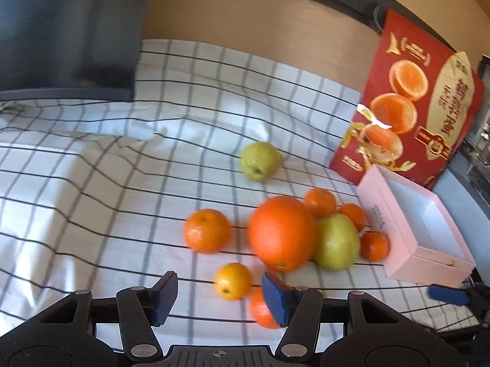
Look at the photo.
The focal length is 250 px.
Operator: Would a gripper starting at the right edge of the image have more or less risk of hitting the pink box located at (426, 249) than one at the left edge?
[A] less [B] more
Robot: B
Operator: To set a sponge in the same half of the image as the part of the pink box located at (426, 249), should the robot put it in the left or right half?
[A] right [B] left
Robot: A
